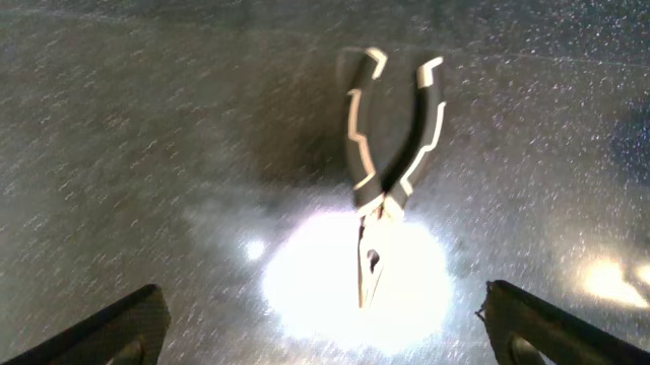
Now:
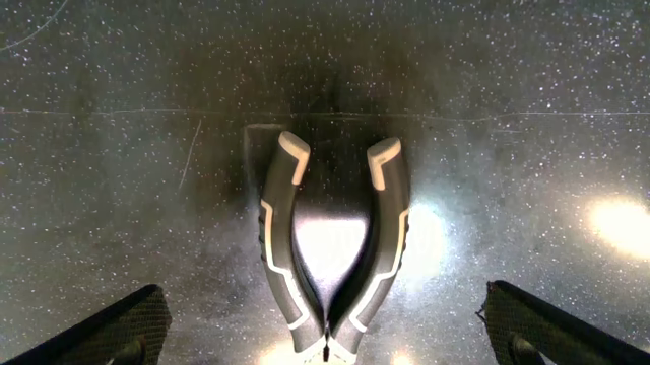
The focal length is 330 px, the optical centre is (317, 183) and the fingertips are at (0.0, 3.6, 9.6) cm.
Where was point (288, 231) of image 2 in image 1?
[367, 112]
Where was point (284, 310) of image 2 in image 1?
[354, 174]
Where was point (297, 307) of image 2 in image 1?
[365, 168]
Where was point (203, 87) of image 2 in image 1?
[319, 21]
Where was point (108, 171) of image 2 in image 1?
[247, 71]
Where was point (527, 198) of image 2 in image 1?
[520, 113]
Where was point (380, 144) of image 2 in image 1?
[427, 61]
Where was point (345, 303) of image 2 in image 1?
[397, 173]
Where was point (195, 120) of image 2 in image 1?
[311, 41]
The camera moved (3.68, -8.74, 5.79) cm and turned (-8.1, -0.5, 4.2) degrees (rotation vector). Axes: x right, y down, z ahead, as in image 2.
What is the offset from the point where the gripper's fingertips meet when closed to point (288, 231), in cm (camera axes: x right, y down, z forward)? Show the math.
Match in image 1: (367, 112)
Lens distortion: small
With the camera's turn undone = (367, 112) rotated by (8.1, 0.5, -4.2) degrees = (365, 57)
Disparity in y = 57 − 231 = -174 px
Pixels from centre = 57 − 183 = -126 px
Depth = (focal length × move down − pixels from centre × move ahead) / disparity = (330 × (-8.74) − (-126) × 5.79) / (-174) = (-2884.2 − (-729.54)) / (-174) = -2154.66 / (-174) = 12.4 cm
Right of the camera = (x − centre x) × depth / focal length = (288 − 317) × 12.4 / 330 = -1.1 cm
Down from the camera = (y − centre y) × depth / focal length = (231 − 183) × 12.4 / 330 = 1.8 cm
From the fingertips = (right, down, depth) − fingertips = (-1.1, 1.8, 12.4) − (0.0, 3.6, 9.6) = (-1.1, -1.8, 2.8) cm
Would closing now pinch that exact spot? no
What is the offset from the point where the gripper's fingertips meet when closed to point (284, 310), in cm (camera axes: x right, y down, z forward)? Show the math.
Match in image 1: (354, 174)
Lens distortion: small
With the camera's turn undone = (354, 174) rotated by (8.1, 0.5, -4.2) degrees = (355, 124)
Disparity in y = 124 − 310 = -186 px
Pixels from centre = 124 − 183 = -59 px
Depth = (focal length × move down − pixels from centre × move ahead) / disparity = (330 × (-8.74) − (-59) × 5.79) / (-186) = (-2884.2 − (-341.61)) / (-186) = -2542.59 / (-186) = 13.7 cm
Right of the camera = (x − centre x) × depth / focal length = (284 − 317) × 13.7 / 330 = -1.4 cm
Down from the camera = (y − centre y) × depth / focal length = (310 − 183) × 13.7 / 330 = 5.3 cm
From the fingertips = (right, down, depth) − fingertips = (-1.4, 5.3, 13.7) − (0.0, 3.6, 9.6) = (-1.4, 1.7, 4.1) cm
Would closing now pinch that exact spot? no
